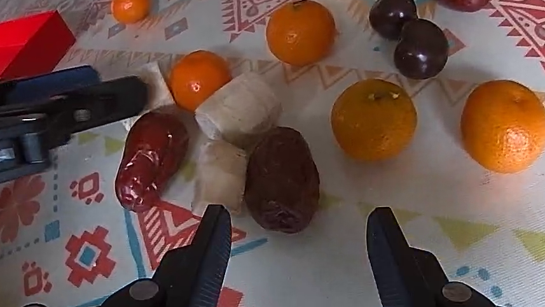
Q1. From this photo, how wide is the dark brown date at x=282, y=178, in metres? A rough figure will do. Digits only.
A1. 0.03

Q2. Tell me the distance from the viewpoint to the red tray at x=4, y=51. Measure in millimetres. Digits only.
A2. 357

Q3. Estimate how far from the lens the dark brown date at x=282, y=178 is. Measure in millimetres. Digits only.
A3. 137

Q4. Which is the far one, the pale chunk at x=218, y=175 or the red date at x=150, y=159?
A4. red date

